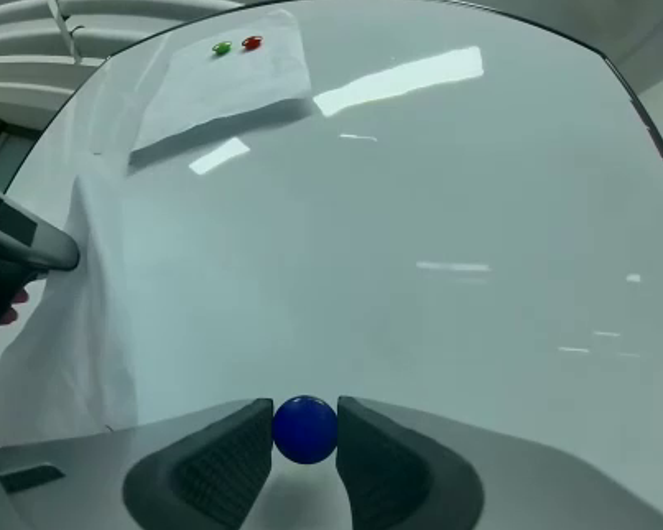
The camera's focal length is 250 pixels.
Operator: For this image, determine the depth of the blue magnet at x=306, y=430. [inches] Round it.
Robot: 4
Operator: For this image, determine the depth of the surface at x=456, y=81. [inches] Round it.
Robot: 8
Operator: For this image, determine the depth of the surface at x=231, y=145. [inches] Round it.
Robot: 8
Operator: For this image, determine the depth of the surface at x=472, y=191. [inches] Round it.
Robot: 6
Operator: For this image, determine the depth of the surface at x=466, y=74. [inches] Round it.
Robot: 8
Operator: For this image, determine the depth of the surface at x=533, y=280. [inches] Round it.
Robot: 5
